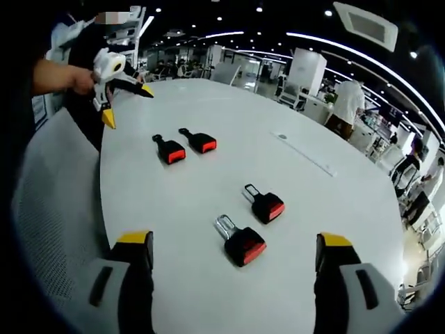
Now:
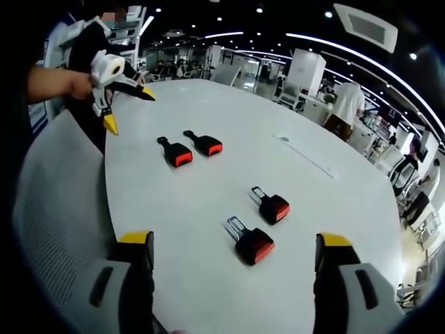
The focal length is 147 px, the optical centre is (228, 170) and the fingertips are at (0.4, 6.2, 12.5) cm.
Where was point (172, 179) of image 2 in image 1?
[164, 177]
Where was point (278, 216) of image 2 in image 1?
[271, 215]
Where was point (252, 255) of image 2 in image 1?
[241, 256]
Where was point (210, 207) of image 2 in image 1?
[201, 204]
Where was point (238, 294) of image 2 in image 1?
[227, 296]
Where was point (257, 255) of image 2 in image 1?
[247, 256]
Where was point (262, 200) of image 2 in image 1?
[255, 198]
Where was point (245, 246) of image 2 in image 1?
[234, 246]
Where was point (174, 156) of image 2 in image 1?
[167, 154]
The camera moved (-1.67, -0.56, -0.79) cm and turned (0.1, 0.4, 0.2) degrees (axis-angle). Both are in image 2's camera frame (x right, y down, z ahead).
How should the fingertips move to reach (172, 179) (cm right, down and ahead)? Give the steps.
Same point in image 1: (164, 177)
Lens distortion: small
Corrected for the turn = (164, 177) rotated by (-0.1, -0.4, -0.2) degrees = (163, 178)
Disparity in x = 163 - 172 = -9 px, too small to triangulate
Depth: about 29.9 cm
Right of the camera: about -12.0 cm
Down from the camera: about 2.0 cm
From the fingertips = (right, down, depth) - fingertips = (-12.0, 2.0, 29.9) - (0.4, 6.2, 12.5) = (-12.4, -4.2, 17.4) cm
Between the fingers? no
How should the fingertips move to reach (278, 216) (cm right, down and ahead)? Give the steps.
Same point in image 1: (271, 215)
Lens distortion: small
Corrected for the turn = (271, 215) rotated by (-0.1, -0.4, -0.2) degrees = (270, 215)
Disparity in x = 270 - 278 = -8 px, too small to triangulate
Depth: about 24.1 cm
Right of the camera: about 8.9 cm
Down from the camera: about 8.2 cm
From the fingertips = (right, down, depth) - fingertips = (8.9, 8.2, 24.1) - (0.4, 6.2, 12.5) = (8.5, 2.0, 11.6) cm
Between the fingers? no
